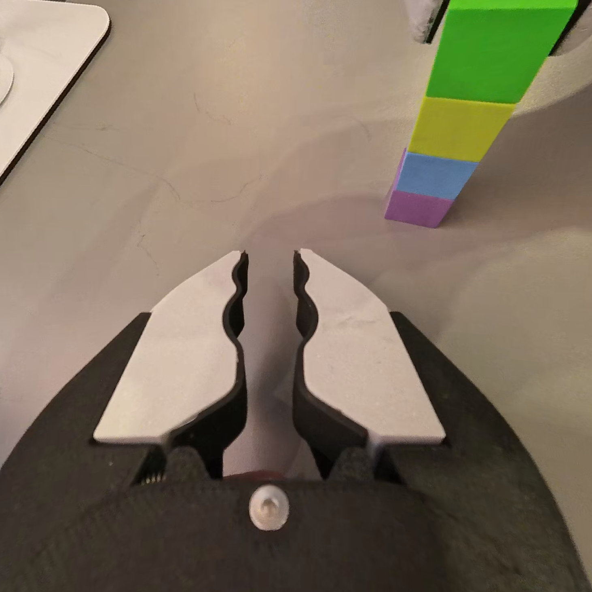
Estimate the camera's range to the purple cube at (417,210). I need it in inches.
6.2 in or so.
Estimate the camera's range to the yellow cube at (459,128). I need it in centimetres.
10.9 cm, roughly.
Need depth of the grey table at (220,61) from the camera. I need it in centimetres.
Somewhere near 21.9 cm.
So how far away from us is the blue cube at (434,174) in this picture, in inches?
That's 5.2 in.
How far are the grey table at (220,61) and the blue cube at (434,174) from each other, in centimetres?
Somewhere around 18.3 cm.
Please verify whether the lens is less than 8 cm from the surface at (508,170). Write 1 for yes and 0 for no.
0
